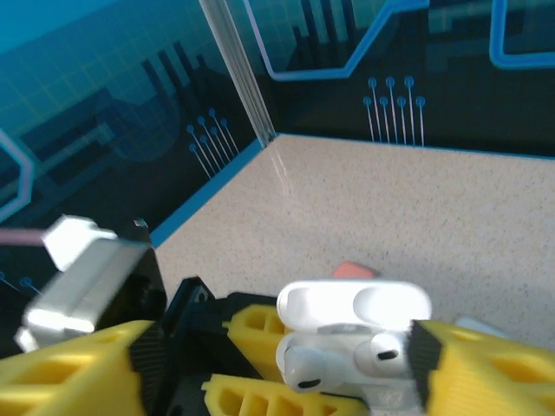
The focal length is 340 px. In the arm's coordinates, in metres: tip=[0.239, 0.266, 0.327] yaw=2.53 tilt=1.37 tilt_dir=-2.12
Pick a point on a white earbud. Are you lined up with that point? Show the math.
White earbud: at (380, 357)
Spot straight below the gripper: (330, 414)
Gap right in the image ≈ 0.024 m
Gap up in the image ≈ 0.012 m
Image right, in the arm's axes = (cos(yaw), sin(yaw)) = (cos(2.53), sin(2.53)) = (-0.819, 0.574)
Image up, in the arm's axes = (-sin(yaw), cos(yaw)) = (-0.574, -0.819)
Move = gap right × image right + gap up × image up = 0.024 × (-0.819, 0.574) + 0.012 × (-0.574, -0.819) = (-0.027, 0.004) m
Goal = tip + move = (0.239, 0.266) + (-0.027, 0.004) = (0.212, 0.270) m
Length of the move = √((-0.027)² + 0.004²) = 0.027 m
Lined up (within 0.02 m)? 0.027 ≥ 0.02, so no
